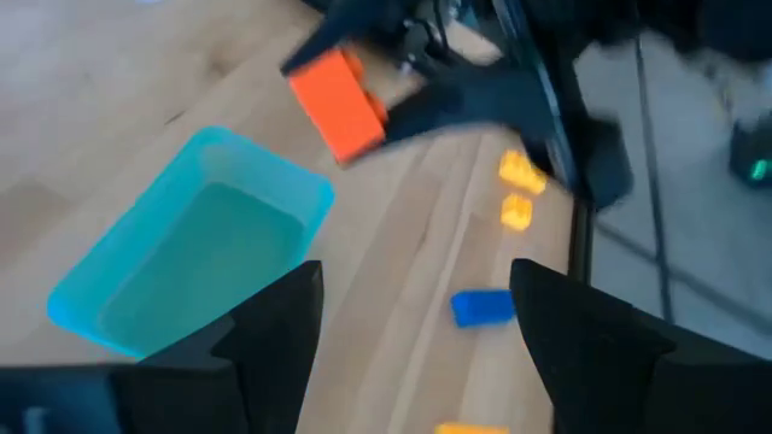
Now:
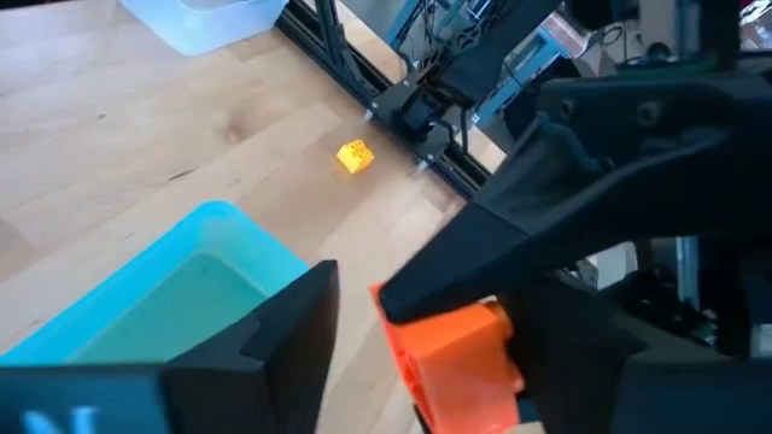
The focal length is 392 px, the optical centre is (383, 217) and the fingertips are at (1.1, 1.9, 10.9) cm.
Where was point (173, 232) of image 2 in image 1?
[174, 163]
